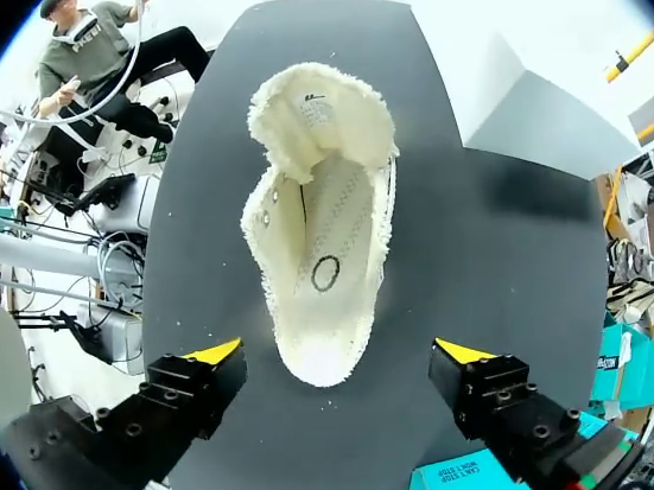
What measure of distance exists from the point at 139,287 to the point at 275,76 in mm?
1042

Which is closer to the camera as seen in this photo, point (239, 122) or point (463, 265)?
point (463, 265)

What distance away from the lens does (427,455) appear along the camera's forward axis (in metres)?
0.188

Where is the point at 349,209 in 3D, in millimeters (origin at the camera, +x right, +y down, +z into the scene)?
(21, -33, 231)

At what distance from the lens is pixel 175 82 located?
122.4 centimetres

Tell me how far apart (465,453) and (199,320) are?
345mm

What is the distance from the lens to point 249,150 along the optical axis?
0.260 metres

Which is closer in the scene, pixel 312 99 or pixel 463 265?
pixel 312 99

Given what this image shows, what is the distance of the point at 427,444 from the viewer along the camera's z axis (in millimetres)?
191

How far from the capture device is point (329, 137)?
168mm

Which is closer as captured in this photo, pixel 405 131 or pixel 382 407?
pixel 382 407

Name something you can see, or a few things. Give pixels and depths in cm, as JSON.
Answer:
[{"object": "sneaker", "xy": [322, 248], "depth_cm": 22.7}]

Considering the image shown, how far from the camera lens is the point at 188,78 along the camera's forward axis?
1.216 m

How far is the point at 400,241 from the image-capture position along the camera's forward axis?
23.5cm

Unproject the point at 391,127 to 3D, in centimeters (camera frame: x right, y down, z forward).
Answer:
(3.3, -6.3, 12.0)

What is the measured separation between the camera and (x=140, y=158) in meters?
1.148

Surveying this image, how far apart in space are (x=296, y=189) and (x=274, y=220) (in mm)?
51

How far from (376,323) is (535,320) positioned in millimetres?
202
